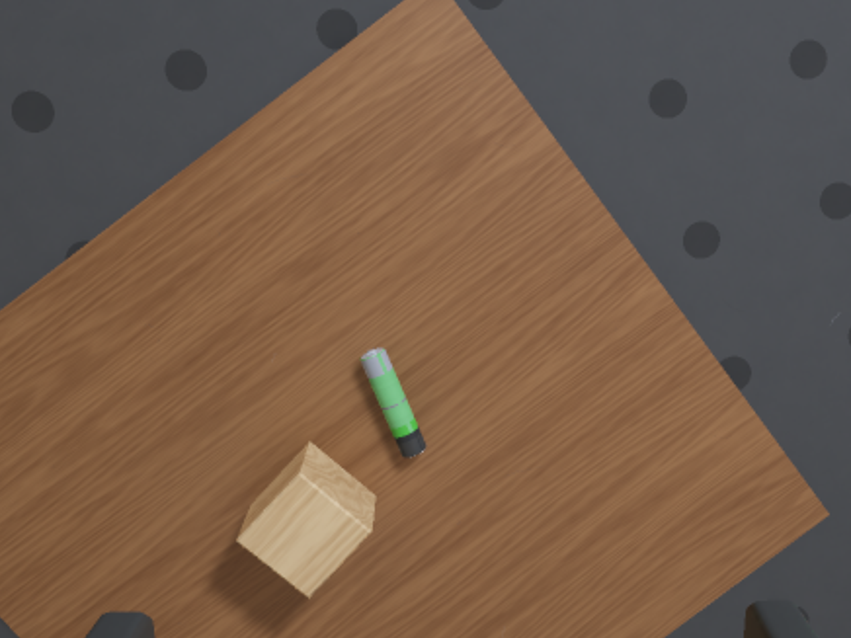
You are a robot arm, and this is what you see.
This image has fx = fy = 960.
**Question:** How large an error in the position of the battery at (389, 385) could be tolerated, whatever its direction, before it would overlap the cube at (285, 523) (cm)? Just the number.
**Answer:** 2.1

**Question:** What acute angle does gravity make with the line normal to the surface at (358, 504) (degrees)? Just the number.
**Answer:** 90

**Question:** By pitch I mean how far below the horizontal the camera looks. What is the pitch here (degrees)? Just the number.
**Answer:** 78

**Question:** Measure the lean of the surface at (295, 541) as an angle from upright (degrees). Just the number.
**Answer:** 90

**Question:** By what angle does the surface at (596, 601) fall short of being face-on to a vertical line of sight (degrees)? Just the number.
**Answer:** 0

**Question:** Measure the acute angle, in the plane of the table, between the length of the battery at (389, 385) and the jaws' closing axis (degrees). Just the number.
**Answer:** 68

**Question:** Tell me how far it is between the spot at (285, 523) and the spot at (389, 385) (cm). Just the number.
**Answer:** 6.4

